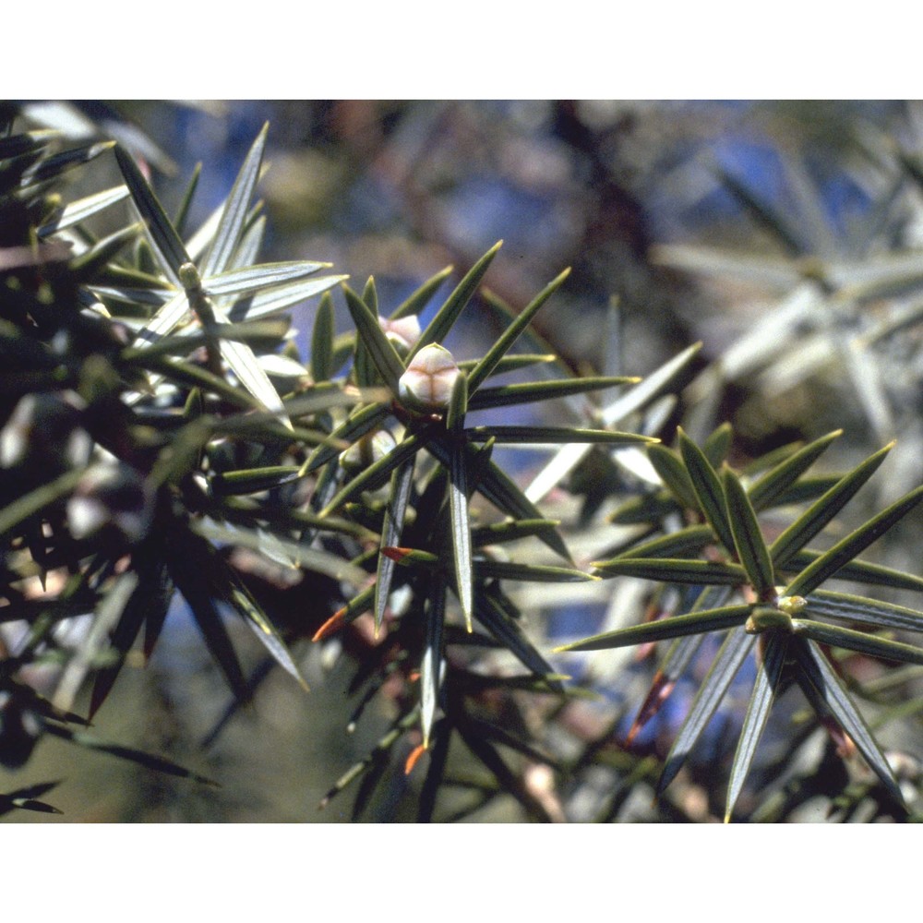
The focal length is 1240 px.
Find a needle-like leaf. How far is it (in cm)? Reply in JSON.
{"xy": [665, 629], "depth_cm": 10.7}
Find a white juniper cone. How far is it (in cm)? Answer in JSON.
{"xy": [429, 378], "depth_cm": 10.4}
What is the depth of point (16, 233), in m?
0.104
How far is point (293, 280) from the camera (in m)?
0.113
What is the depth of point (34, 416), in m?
0.098
